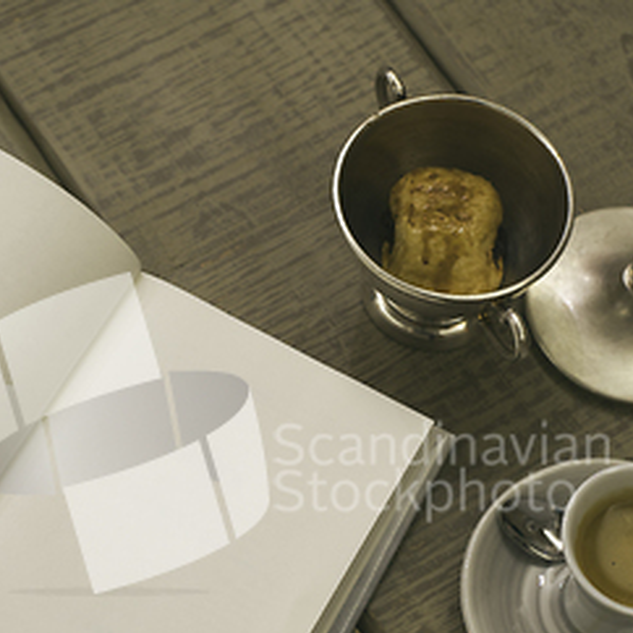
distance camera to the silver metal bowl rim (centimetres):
46.3
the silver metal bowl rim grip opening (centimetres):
9.2
